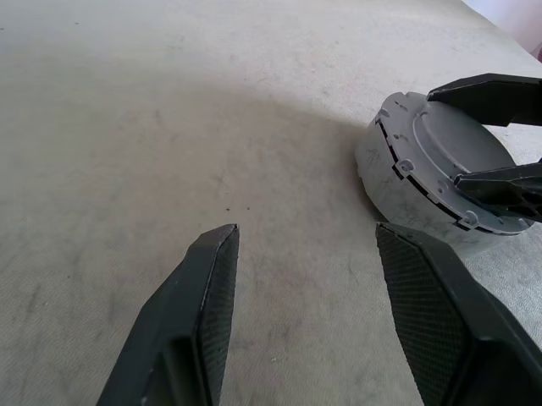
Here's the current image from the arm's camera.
distance from camera to the spot at (x=424, y=309) ... 0.072 meters.
front-most of the spot at (x=79, y=255), the spot at (x=226, y=176) ... The spot at (x=79, y=255).
distance from camera to the spot at (x=52, y=106) ... 0.150 meters.
depth reading for the spot at (x=436, y=245) ... 0.076 meters.
